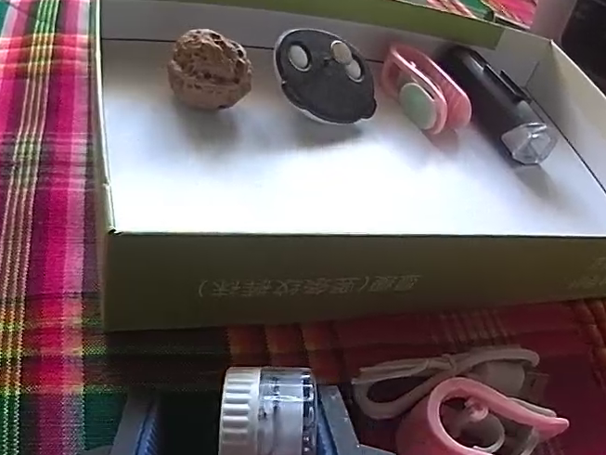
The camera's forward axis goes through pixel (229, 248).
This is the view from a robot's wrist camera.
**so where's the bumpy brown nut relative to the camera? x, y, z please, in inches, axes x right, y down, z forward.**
[-0.3, -2.5, 7.4]

